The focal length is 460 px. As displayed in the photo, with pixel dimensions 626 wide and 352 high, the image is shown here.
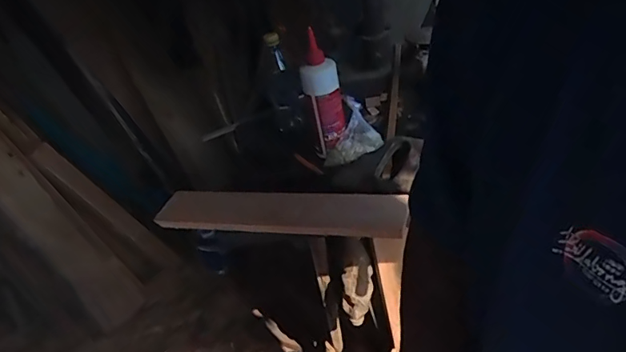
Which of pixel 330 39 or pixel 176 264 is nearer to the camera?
pixel 330 39

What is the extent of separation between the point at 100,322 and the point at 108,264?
0.708 feet

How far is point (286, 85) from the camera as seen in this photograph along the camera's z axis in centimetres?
95.2

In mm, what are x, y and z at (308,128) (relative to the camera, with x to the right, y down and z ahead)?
(-9, -103, 980)

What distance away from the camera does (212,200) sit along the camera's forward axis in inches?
32.31

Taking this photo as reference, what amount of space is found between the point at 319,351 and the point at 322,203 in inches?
36.42

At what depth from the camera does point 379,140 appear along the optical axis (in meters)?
0.844

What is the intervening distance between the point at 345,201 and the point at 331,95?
0.202 metres

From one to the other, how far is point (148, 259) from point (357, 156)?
53.82 inches

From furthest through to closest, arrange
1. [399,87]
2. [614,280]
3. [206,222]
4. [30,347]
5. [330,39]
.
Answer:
1. [30,347]
2. [399,87]
3. [330,39]
4. [206,222]
5. [614,280]

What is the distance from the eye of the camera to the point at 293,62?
0.931 metres

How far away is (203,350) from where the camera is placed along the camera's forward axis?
1.537m

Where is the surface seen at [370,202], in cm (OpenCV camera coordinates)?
(9.1, 4.3, 72.5)

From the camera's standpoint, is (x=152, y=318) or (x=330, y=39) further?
(x=152, y=318)

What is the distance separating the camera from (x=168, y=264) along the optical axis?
6.301 feet

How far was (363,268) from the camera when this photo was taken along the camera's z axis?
1.028 metres

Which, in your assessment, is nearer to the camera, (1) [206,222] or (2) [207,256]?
(1) [206,222]

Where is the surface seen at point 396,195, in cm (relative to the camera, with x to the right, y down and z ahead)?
(13.3, 3.1, 72.2)

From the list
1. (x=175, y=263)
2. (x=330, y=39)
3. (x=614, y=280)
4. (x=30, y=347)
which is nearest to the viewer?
(x=614, y=280)

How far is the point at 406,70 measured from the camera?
1.083m

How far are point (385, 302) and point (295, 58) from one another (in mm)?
582

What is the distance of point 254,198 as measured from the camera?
0.795 m

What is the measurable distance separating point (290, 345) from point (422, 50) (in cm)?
103.9
